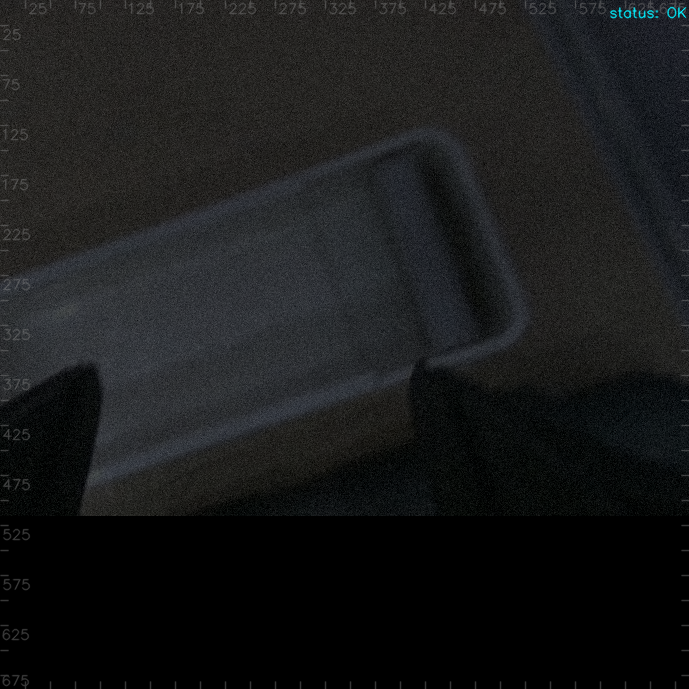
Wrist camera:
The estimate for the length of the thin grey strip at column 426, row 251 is 8.5 centimeters.
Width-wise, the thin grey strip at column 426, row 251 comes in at 2.1 centimeters.
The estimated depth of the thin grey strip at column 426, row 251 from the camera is 26.9 centimeters.
